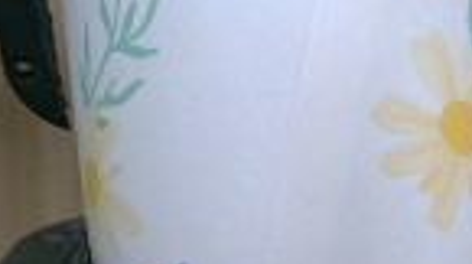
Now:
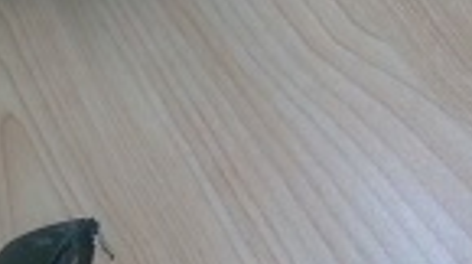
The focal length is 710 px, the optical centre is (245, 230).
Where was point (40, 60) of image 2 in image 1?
hidden
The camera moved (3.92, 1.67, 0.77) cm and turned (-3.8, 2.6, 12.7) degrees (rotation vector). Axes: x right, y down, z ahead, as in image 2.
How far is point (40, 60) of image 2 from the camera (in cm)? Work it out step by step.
Match in image 1: hidden, so can't triangulate
Depth by eye ~ 27.7 cm
